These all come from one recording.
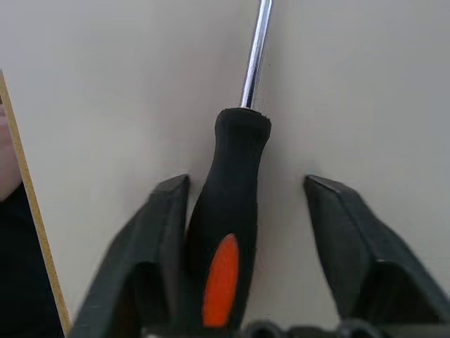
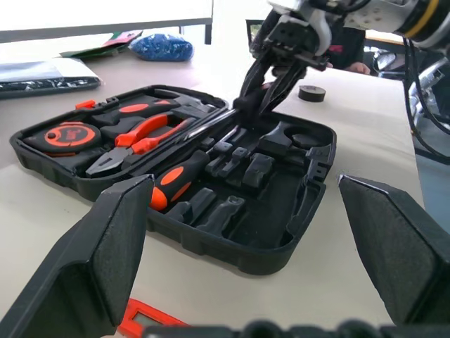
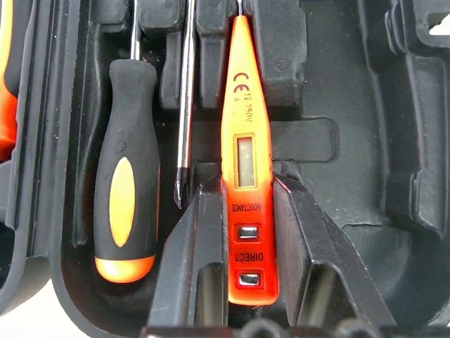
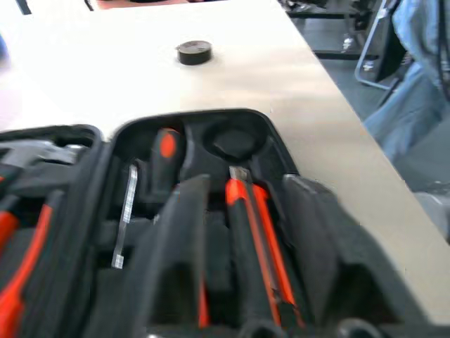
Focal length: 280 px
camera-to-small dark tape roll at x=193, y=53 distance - 39 centimeters
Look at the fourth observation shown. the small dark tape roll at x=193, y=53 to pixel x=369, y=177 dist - 29 centimeters
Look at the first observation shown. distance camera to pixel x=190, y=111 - 10 centimeters
